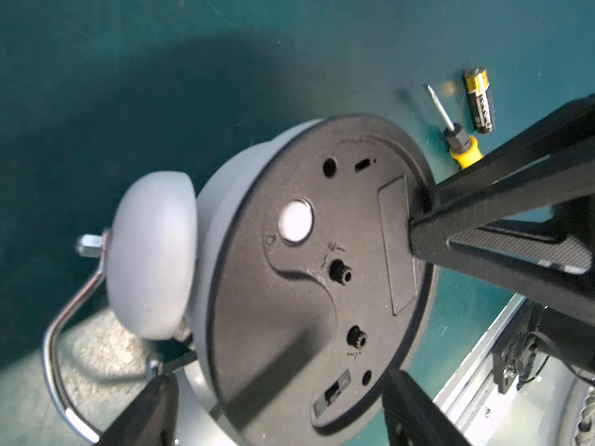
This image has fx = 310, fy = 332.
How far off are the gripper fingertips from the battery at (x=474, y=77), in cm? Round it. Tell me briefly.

The battery at (x=474, y=77) sits 23 centimeters from the gripper's fingertips.

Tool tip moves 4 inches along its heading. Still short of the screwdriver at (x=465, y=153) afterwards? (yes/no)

Yes.

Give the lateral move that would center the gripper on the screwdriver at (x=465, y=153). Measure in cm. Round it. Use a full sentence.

With respect to the gripper tips, the lateral displacement of the screwdriver at (x=465, y=153) is 13 centimeters to the right.

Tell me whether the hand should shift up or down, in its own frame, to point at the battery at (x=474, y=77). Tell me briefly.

It's up in the gripper's frame.

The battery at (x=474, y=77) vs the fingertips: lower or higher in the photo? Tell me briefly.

The battery at (x=474, y=77) is higher in the photo.

